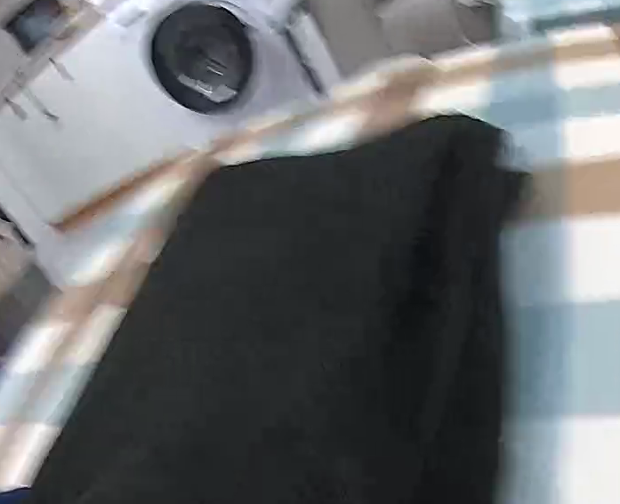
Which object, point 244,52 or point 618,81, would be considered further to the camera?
point 244,52

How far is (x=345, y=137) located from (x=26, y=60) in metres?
2.647

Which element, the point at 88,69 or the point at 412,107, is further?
the point at 88,69

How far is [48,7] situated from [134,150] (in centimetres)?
95.9

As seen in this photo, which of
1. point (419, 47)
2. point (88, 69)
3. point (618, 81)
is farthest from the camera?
point (88, 69)

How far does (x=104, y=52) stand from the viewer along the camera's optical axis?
2.325 metres

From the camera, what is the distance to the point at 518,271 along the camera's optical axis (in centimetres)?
26.4

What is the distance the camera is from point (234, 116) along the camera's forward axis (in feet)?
7.819

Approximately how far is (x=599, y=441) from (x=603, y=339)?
0.051m

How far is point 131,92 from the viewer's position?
2.433 meters

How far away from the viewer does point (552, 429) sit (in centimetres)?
18.3

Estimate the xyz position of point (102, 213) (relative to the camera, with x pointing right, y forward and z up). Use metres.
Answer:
(-1.185, 2.980, 0.268)

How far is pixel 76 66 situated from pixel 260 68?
0.972 metres

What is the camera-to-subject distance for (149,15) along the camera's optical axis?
2139mm

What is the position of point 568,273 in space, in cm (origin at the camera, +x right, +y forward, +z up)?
(12.6, 24.5, -0.5)

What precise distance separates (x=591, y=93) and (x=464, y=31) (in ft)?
4.638

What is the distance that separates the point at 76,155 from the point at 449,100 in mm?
2717

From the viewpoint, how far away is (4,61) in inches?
109.02

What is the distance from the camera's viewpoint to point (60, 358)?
47.6 centimetres

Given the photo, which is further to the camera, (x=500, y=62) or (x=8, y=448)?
(x=500, y=62)

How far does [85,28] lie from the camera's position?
2.264 metres

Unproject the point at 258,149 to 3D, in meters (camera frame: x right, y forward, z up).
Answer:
(-0.060, 0.628, 0.122)

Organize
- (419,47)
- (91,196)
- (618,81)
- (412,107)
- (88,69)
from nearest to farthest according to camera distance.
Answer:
(618,81) → (412,107) → (419,47) → (88,69) → (91,196)
